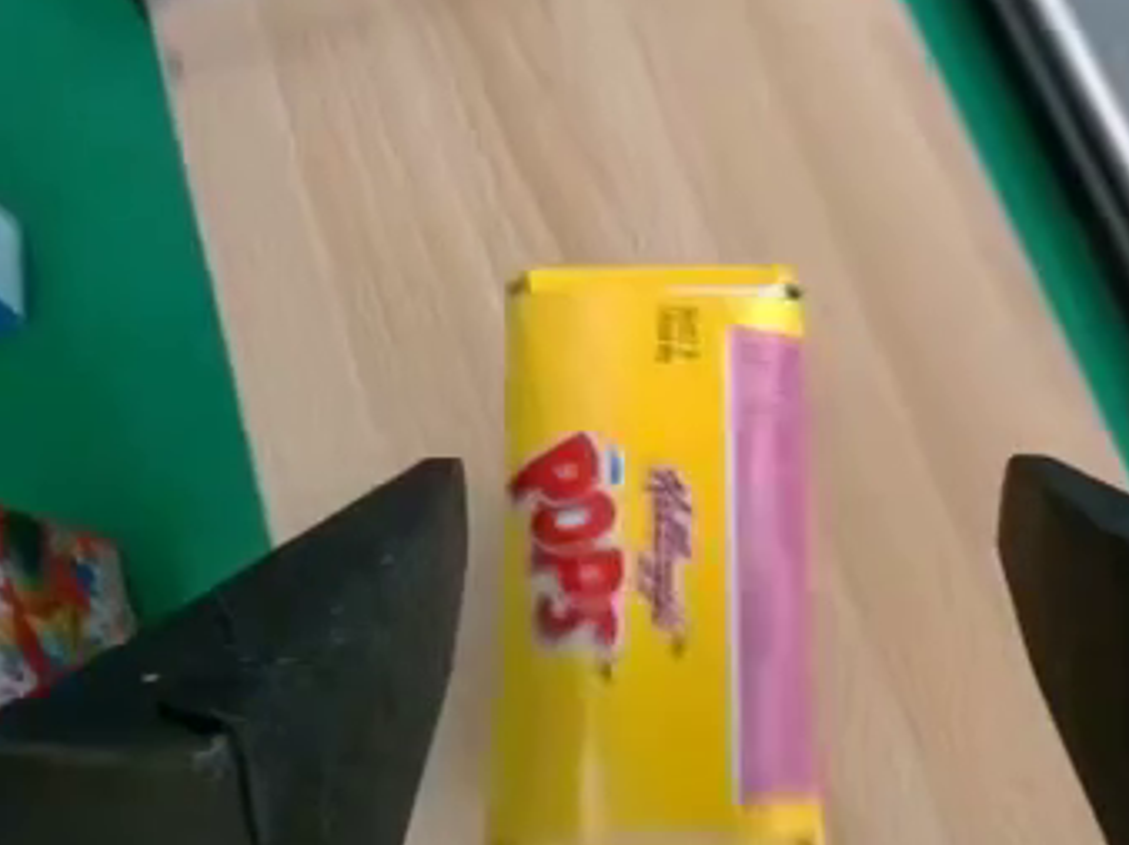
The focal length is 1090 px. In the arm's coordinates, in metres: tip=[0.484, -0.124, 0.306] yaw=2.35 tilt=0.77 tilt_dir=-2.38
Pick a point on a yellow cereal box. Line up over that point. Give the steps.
Yellow cereal box: at (653, 789)
Going straight down, the gripper lands at: (742, 559)
Gap right in the picture ≈ -0.011 m
Gap up in the picture ≈ -0.026 m
Picture right, in the arm's axes = (cos(yaw), sin(yaw)) = (cos(2.35), sin(2.35)) = (-0.703, 0.711)
Picture up, in the arm's axes = (-sin(yaw), cos(yaw)) = (-0.711, -0.703)
Move = gap right · picture right + gap up · picture up = -0.011 · (-0.703, 0.711) + (-0.026) · (-0.711, -0.703) = (0.026, 0.010) m
Target = tip + move = (0.484, -0.124) + (0.026, 0.010) = (0.510, -0.114) m
Length of the move = √(0.026² + 0.010²) = 0.028 m
Lined up to begin with (within 0.02 m)? 0.028 ≥ 0.02, so no
